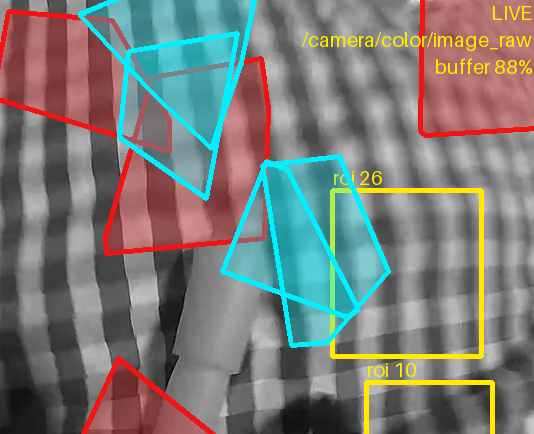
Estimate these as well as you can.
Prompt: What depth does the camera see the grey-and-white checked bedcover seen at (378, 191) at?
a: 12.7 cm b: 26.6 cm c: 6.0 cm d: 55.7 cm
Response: a

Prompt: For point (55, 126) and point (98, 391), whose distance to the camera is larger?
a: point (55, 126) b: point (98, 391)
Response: a

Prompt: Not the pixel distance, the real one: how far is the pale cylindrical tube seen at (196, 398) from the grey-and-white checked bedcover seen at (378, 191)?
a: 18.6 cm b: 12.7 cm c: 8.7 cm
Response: c

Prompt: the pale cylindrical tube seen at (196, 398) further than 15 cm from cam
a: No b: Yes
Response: a

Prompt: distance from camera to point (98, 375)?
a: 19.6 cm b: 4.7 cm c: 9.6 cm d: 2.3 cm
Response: c

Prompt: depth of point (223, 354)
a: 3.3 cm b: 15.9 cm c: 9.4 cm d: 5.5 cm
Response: c

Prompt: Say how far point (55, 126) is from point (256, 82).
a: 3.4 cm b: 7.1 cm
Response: b

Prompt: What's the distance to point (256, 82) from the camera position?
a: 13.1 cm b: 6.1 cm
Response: a

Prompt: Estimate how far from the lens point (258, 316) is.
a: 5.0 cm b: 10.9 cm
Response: b

